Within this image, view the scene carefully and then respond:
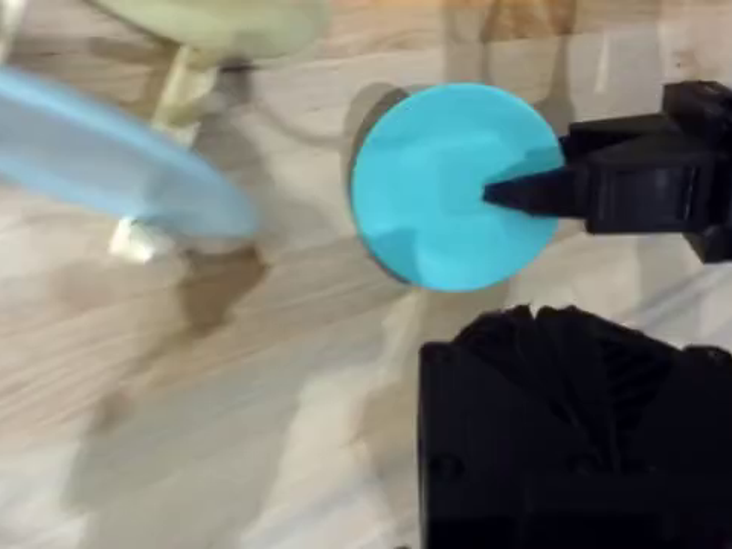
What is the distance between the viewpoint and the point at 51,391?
0.246m

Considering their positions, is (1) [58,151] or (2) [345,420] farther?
(2) [345,420]

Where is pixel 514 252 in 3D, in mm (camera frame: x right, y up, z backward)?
(89, 13, -325)

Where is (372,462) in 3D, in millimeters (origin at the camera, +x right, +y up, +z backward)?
(5, -115, -338)

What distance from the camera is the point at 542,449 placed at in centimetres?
12.7

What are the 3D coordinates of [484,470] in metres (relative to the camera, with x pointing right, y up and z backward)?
(0.027, -0.044, -0.124)

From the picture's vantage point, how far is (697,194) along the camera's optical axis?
0.252 m

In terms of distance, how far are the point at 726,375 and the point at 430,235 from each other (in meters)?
0.184

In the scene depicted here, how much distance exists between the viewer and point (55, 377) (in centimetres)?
24.6

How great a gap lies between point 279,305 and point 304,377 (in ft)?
0.143

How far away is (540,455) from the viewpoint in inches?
4.96

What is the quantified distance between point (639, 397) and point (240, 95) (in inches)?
8.35

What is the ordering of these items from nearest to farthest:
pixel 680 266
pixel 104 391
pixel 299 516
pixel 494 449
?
pixel 494 449 < pixel 104 391 < pixel 299 516 < pixel 680 266

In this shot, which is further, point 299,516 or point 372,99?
point 299,516

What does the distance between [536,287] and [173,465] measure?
25.4 centimetres

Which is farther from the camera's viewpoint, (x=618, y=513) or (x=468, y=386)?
(x=468, y=386)

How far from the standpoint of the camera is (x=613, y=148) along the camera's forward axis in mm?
264

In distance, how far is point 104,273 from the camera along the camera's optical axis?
0.248 metres

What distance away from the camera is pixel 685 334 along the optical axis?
49.6 centimetres

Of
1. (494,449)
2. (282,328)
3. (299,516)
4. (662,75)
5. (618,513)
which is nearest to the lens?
(618,513)

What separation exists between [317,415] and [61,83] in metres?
0.199

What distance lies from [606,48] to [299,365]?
11.92 inches

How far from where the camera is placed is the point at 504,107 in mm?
281
